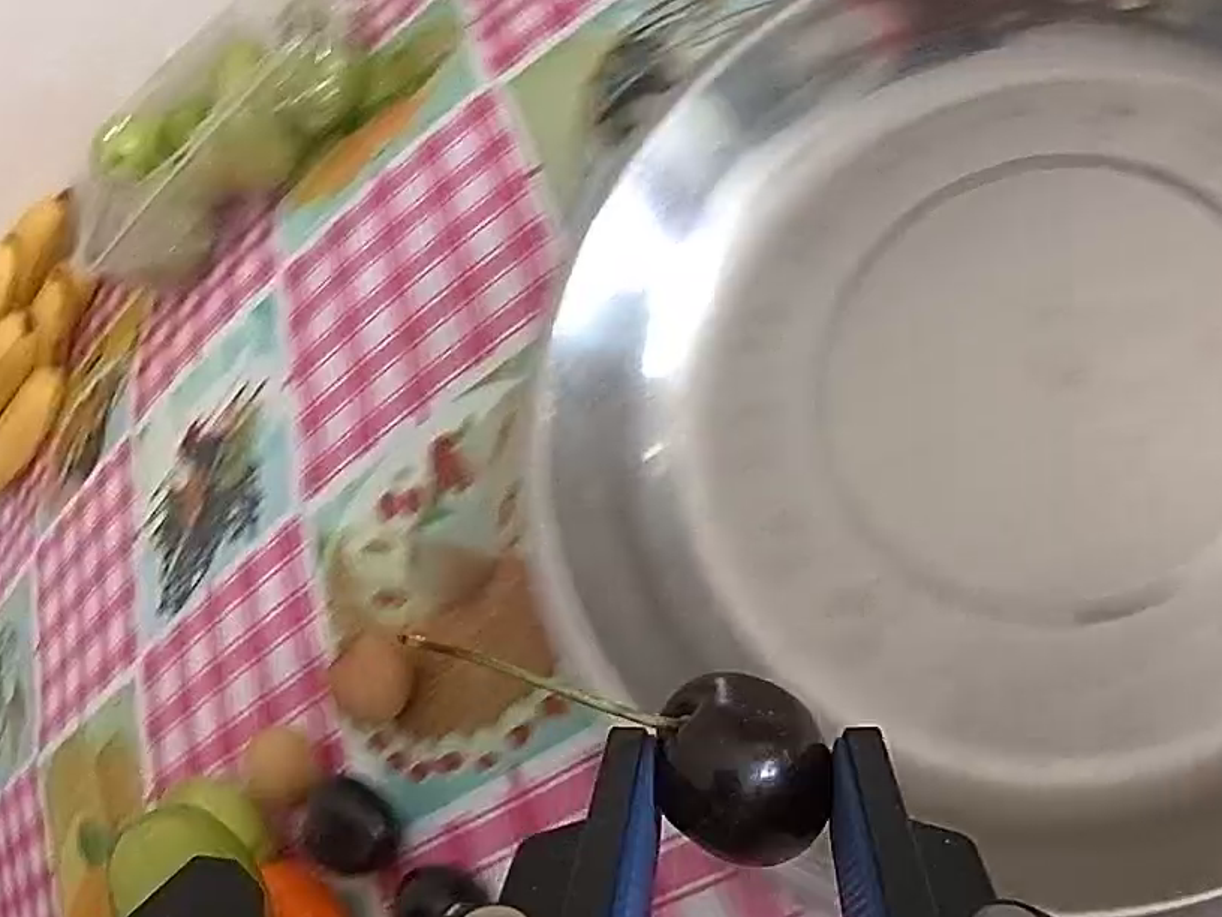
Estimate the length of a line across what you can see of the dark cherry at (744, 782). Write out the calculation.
Real span ≈ 2.4 cm
Edges: (739, 862), (753, 677)
Span in pixels = √((753 − 739)² + (862 − 677)²) = 186 px
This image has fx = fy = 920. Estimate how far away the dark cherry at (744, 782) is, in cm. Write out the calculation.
Depth = focal length × real span ÷ span in pixels = 920 × 2.4 ÷ 186 = 11.9 cm
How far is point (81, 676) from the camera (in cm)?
35.2
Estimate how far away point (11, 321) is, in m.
0.407
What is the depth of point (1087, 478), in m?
0.180
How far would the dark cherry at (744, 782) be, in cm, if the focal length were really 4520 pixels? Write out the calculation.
Depth = focal length × real span ÷ span in pixels = 4520 × 2.4 ÷ 186 = 58.3 cm
